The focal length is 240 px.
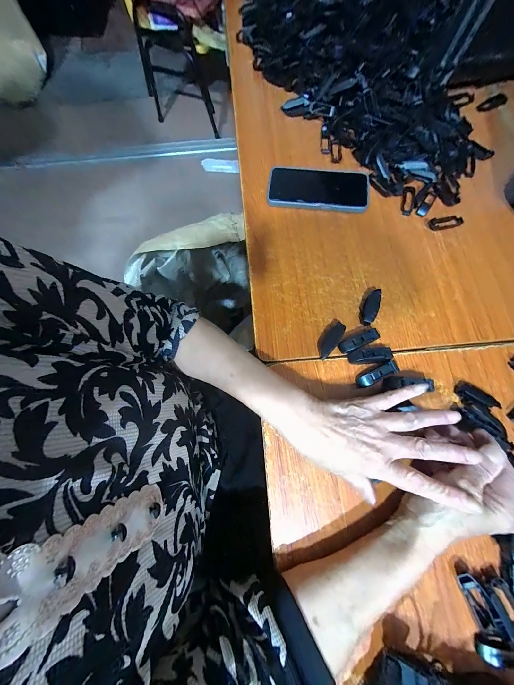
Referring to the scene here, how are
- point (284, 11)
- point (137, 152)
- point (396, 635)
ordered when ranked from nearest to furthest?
point (396, 635), point (284, 11), point (137, 152)

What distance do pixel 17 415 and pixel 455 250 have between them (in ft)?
1.77

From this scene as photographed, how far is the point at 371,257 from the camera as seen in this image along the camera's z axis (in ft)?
1.23

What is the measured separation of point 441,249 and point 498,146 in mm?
281

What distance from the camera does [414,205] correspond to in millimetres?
397

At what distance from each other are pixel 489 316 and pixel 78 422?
1.649ft

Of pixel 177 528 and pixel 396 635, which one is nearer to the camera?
pixel 177 528

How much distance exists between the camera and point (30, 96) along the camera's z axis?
132.0 centimetres

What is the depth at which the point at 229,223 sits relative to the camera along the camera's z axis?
523 mm

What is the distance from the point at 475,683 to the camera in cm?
23.9

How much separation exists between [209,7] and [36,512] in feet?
5.47

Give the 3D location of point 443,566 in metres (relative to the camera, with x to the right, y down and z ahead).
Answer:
(0.210, 0.253, 0.271)

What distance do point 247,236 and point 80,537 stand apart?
0.39 m

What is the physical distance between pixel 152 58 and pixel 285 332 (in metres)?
1.54

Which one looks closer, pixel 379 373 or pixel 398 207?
pixel 379 373

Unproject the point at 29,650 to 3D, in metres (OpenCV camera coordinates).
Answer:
(-0.108, 0.146, 0.114)

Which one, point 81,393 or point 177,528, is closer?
point 81,393

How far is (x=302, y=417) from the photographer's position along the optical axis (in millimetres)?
259

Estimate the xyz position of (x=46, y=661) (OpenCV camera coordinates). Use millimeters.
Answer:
(-106, 160, 120)

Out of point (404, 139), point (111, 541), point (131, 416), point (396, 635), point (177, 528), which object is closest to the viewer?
point (111, 541)

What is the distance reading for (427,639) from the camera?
0.836ft

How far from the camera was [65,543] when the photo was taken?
136 millimetres

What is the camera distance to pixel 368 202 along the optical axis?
389 mm
